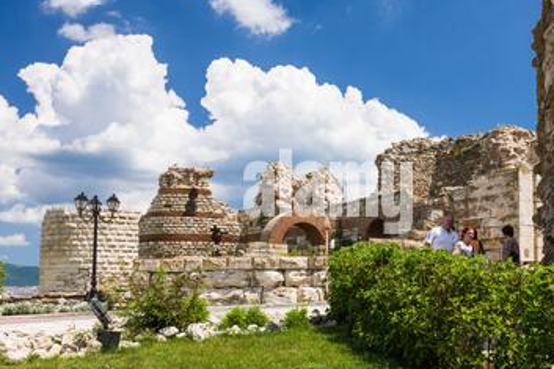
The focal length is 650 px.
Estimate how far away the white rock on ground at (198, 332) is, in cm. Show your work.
Edges: (185, 331), (211, 331)
True span ≈ 37.1 cm
Span in pixels = 211 - 185 = 26 px
Distance from the camera = focal length × true span / span in pixels = 650 × 37.1 / 26 = 927.5 cm
